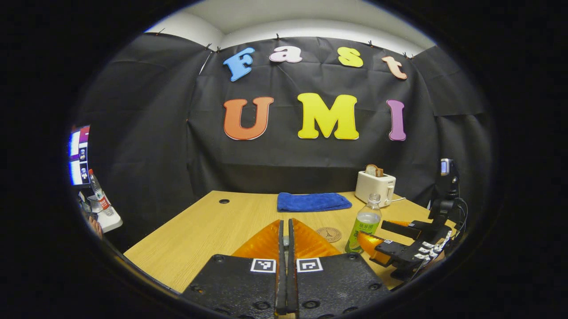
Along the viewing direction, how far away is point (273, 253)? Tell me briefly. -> 7.9 centimetres or so.
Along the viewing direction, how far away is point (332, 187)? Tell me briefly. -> 71.7 centimetres or so.
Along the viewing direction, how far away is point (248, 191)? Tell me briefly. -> 75.8 centimetres or so.
